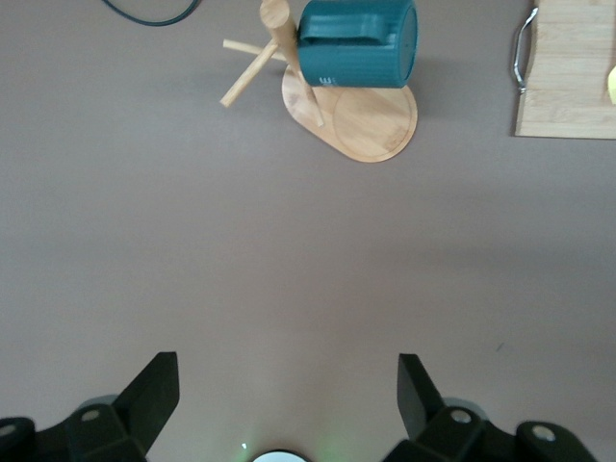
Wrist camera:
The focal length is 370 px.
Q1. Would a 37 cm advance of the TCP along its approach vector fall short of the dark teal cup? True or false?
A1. false

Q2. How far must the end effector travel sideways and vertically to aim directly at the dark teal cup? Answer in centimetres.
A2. Move 4.7 cm to the right and 21.5 cm up.

